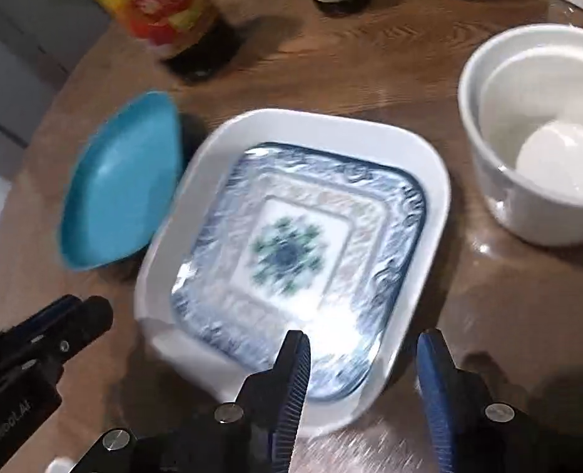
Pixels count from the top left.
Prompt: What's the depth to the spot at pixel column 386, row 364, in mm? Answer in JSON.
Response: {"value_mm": 144}

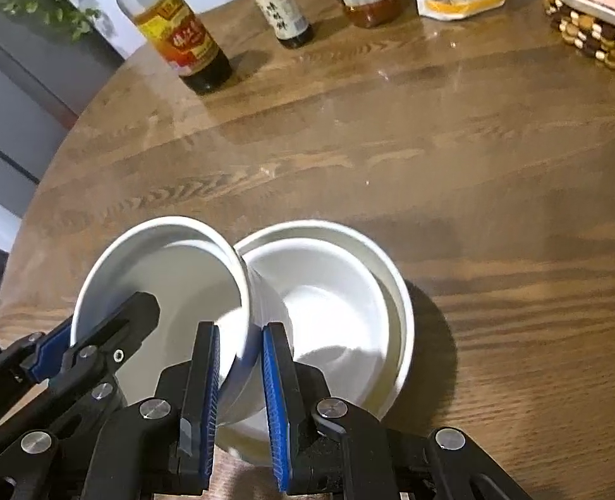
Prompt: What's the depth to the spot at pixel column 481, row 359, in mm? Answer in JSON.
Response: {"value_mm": 218}

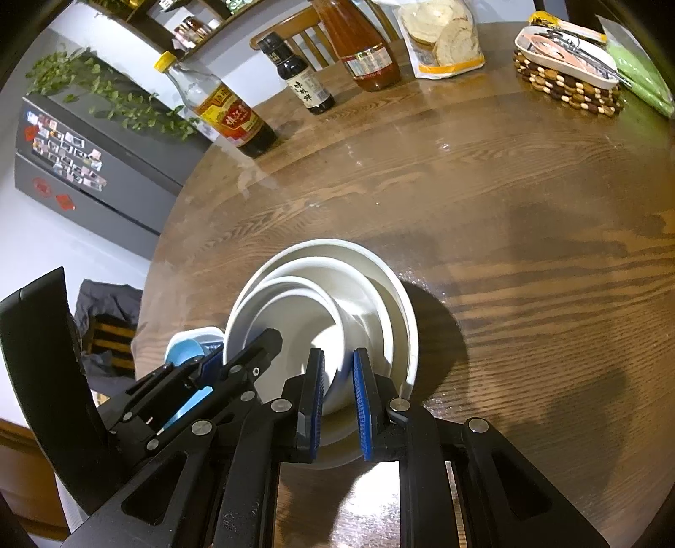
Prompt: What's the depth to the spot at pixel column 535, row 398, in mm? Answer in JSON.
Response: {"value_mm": 118}

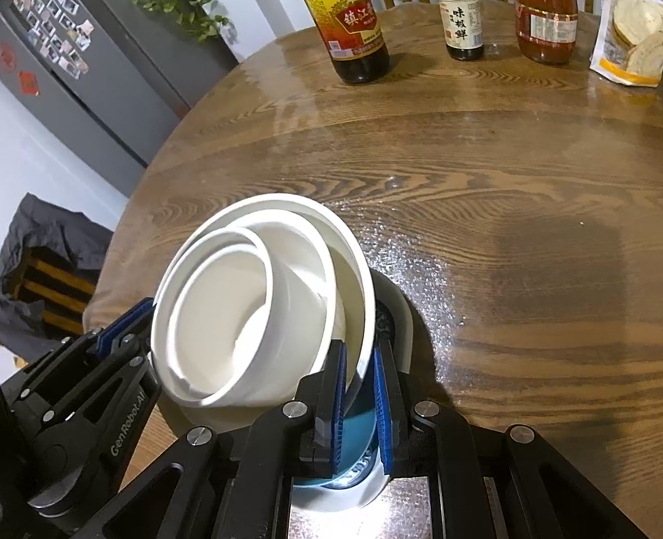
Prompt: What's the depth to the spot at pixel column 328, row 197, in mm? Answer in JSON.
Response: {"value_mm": 248}

